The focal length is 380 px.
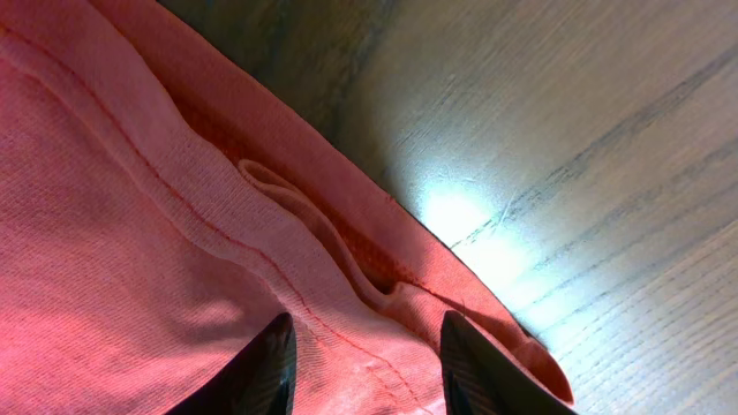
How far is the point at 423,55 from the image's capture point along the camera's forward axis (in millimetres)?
79

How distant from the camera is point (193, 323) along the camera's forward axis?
9.6 cm

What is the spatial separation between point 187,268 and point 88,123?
3.7 cm

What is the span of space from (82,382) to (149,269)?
0.04 m

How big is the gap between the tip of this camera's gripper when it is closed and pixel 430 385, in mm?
33

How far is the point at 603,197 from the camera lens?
0.332 feet

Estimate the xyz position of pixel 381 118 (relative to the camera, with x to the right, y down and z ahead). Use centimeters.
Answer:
(0.3, -2.0, 8.4)

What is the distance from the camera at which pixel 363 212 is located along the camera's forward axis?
0.306 feet

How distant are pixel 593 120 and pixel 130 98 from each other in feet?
0.33

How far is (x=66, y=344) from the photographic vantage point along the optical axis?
9.5 centimetres

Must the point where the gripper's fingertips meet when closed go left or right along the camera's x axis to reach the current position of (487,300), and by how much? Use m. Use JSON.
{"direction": "right", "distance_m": 0.037}

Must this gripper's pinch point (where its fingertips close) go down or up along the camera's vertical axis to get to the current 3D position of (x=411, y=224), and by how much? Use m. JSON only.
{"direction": "up", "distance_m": 0.030}

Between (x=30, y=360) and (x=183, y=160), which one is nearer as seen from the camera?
(x=183, y=160)

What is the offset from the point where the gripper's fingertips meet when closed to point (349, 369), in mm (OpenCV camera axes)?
(-4, 13, 14)

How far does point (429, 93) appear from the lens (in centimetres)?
8.3

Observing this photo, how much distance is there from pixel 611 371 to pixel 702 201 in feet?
0.24

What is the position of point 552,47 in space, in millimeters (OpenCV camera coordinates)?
(41, -35, 81)

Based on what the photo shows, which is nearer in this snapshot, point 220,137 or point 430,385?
point 220,137

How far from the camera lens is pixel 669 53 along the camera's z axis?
8.5 cm

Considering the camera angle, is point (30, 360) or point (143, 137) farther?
point (30, 360)

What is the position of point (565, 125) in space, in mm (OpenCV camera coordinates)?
(48, -20, 90)

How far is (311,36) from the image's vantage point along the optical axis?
0.245ft

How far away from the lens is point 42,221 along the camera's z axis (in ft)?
0.26

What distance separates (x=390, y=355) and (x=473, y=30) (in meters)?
0.09
